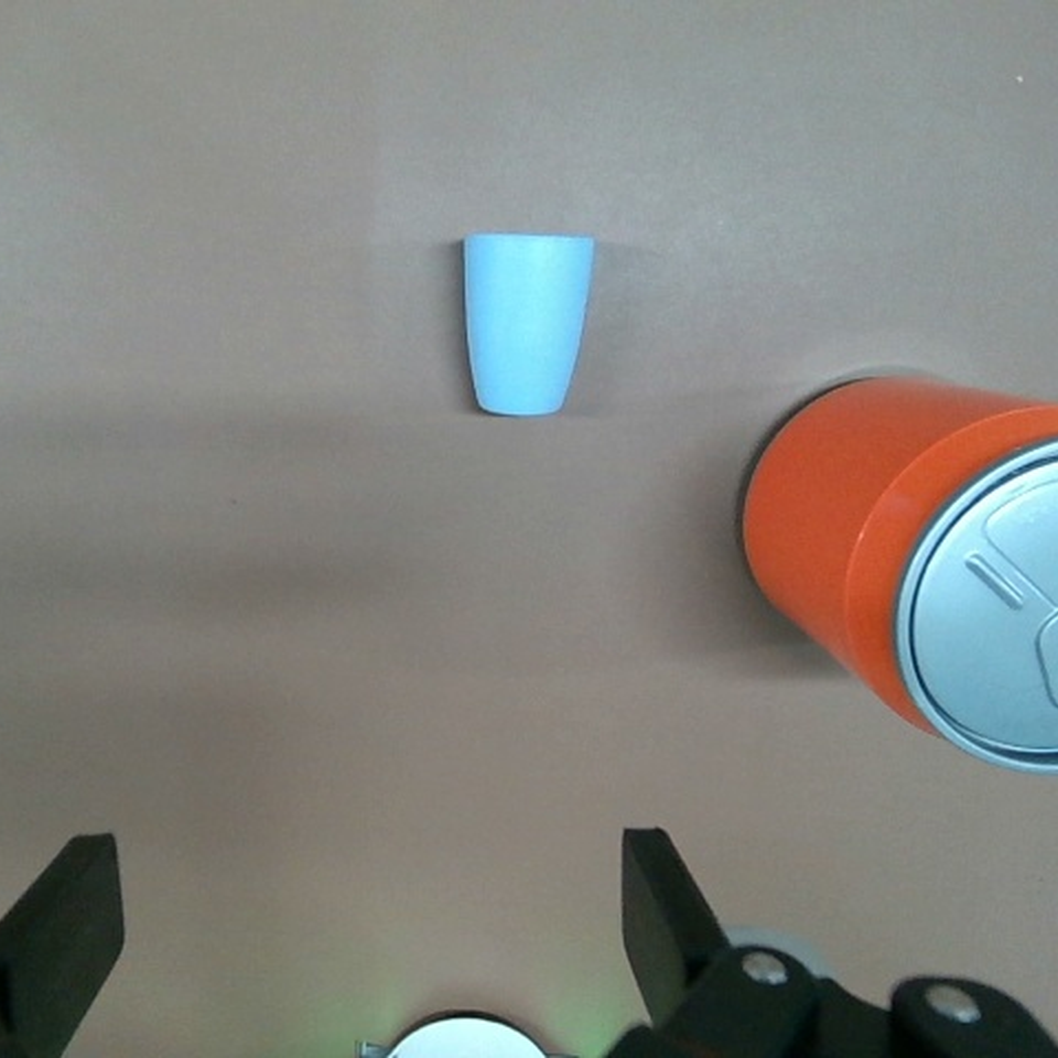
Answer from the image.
Q: Whats the length of the cup at pixel (527,281)
A: I'd say 11 centimeters.
Q: Would you mind estimating how wide the cup at pixel (527,281) is?
A: I'd estimate 7 centimeters.
Q: please estimate depth for the can
A: 38 centimeters from the camera.
Q: How far does the camera sit from the cup at pixel (527,281)?
A: The cup at pixel (527,281) sits about 49 centimeters away.
